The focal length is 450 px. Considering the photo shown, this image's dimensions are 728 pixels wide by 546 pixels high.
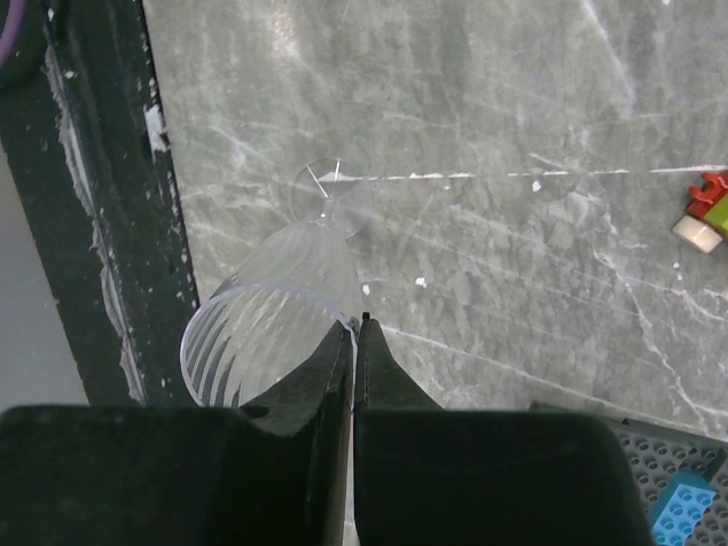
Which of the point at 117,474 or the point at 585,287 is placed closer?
the point at 117,474

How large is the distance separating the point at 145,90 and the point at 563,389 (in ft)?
1.265

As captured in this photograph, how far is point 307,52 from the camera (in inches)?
11.34

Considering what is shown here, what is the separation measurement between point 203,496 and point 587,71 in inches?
12.77

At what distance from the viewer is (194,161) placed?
32.0cm

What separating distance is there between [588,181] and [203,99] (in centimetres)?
26.8

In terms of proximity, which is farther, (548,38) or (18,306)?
(18,306)

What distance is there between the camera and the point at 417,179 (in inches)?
12.30

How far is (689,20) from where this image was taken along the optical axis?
0.265m

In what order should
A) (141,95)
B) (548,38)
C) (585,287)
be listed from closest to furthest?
(548,38), (141,95), (585,287)

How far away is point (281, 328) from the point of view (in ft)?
0.513

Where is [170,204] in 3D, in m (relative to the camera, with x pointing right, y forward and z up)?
(-0.142, 0.332, 0.050)

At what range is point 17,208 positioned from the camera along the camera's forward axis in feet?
1.110

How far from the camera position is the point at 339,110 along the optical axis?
0.300 meters

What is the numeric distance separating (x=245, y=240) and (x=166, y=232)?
0.196ft

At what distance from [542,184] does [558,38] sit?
0.090 meters

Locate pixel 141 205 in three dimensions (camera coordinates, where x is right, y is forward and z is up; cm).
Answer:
(-16.4, 33.4, 4.9)

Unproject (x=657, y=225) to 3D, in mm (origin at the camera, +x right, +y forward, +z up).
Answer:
(207, 311, 34)

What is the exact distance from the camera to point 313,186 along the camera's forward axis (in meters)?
0.320

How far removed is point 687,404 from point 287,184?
36.6cm

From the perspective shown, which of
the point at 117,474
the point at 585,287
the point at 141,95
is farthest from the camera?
the point at 585,287

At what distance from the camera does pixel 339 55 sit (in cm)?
28.7

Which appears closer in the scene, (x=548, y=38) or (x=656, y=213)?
(x=548, y=38)
